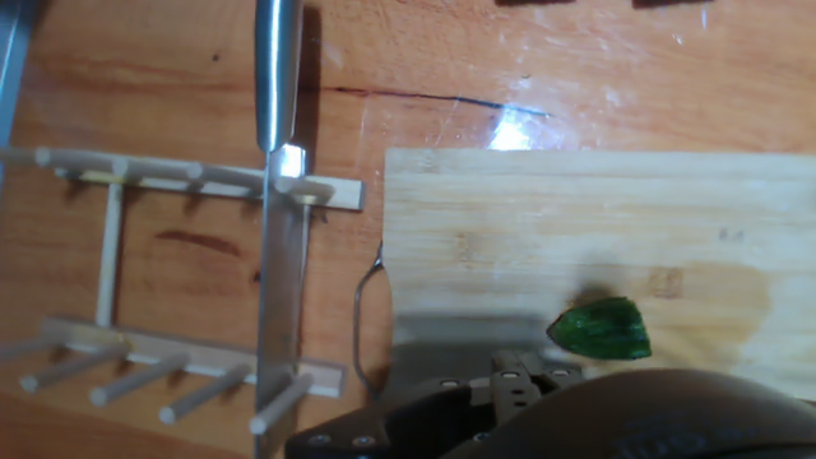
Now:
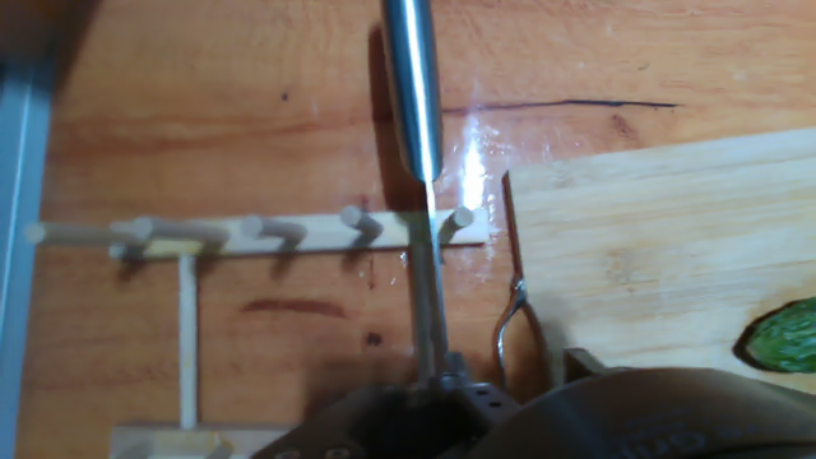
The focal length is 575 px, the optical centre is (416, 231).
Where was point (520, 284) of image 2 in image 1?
[381, 249]
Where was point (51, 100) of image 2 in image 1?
[30, 33]
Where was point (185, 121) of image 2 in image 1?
[132, 69]
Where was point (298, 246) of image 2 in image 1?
[203, 190]
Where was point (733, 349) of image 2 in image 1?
[547, 330]
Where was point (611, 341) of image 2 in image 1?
[446, 307]
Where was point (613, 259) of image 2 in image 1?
[460, 239]
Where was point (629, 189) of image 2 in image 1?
[484, 182]
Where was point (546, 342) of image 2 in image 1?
[393, 300]
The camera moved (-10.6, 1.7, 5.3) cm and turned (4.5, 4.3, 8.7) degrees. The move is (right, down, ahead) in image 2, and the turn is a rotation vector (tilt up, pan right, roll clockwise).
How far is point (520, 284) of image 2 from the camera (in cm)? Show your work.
Same point in image 1: (381, 249)
Lens distortion: small
Corrected for the turn = (381, 249) rotated by (-4.5, -4.3, -8.7) degrees = (344, 303)
Parallax in x = 344 − 520 = -176 px
Pixels from centre = 344 − 416 = -72 px
Depth = (focal length × move right − pixels from centre × move ahead) ÷ parallax = (575 × (-10.6) − (-72) × 5.3) ÷ (-176) = (-6095 − (-381.6)) ÷ (-176) = -5713.4 ÷ (-176) = 32.5 cm
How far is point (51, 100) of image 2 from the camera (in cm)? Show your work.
Same point in image 1: (30, 33)
Lens distortion: small
Corrected for the turn = (30, 33) rotated by (-4.5, -4.3, -8.7) degrees = (-51, 138)
Parallax in x = -51 − 51 = -102 px
Pixels from centre = -51 − 416 = -467 px
Depth = (focal length × move right − pixels from centre × move ahead) ÷ parallax = (575 × (-10.6) − (-467) × 5.3) ÷ (-102) = (-6095 − (-2475.1)) ÷ (-102) = -3619.9 ÷ (-102) = 35.5 cm
